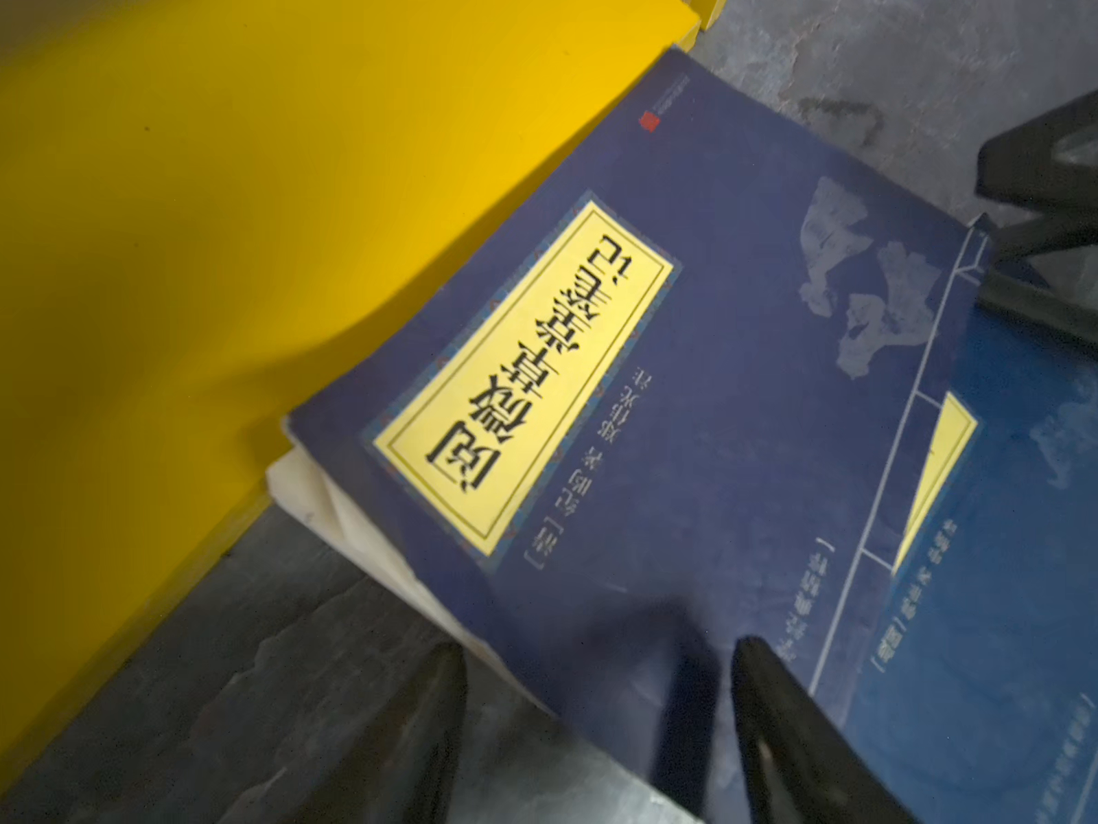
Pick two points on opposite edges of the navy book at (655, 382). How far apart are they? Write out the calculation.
True size ≈ 12.9 cm
Opposite edges: (484, 245), (891, 571)
Size in the image = √((891 - 484)² + (571 - 245)²) = 521 px
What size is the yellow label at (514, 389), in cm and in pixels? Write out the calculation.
True size ≈ 8.8 cm
Opposite edges: (429, 501), (634, 235)
Size in the image = √((634 - 429)² + (501 - 235)²) = 336 px
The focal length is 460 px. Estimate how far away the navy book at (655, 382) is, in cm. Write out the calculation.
Distance = focal length · true size / size in the image = 460 · 12.9 / 521 = 11.4 cm
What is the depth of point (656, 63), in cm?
16.3
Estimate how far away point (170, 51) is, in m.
0.128
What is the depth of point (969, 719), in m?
0.125
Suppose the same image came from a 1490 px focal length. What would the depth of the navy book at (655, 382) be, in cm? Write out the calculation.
Distance = focal length · true size / size in the image = 1490 · 12.9 / 521 = 36.9 cm
